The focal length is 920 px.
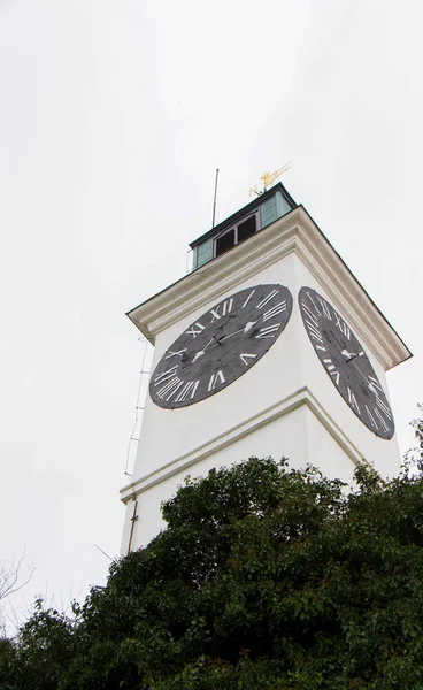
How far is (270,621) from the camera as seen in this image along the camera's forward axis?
30.9 ft

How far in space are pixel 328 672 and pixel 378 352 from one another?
1446 cm

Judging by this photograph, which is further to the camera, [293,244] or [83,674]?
[293,244]

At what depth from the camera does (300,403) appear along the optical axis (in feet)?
50.8

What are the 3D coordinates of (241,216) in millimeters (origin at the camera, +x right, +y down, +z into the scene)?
(795, -3347, 24125)

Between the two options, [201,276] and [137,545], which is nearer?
[137,545]

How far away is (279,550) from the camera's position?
10.1m

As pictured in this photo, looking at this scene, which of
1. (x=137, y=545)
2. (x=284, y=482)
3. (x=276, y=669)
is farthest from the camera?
(x=137, y=545)

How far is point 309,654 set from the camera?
8875 mm

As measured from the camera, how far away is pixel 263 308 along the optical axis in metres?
18.9

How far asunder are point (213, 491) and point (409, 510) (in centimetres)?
299

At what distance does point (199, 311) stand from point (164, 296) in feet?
3.35

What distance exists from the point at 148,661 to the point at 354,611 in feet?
6.91

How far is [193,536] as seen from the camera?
11031 mm

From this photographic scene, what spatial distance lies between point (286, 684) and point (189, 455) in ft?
26.8

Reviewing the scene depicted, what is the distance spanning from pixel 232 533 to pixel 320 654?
2.40m

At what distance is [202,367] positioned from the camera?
18406mm

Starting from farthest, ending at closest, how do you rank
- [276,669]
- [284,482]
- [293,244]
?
[293,244] → [284,482] → [276,669]

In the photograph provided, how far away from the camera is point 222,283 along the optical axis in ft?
69.1

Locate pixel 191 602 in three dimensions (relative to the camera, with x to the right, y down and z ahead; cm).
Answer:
(-22, 279, 1003)

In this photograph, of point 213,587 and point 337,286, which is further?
point 337,286

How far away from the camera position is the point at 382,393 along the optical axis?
2036 cm

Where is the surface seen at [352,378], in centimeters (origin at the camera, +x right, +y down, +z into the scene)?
(285, 69, 1867)
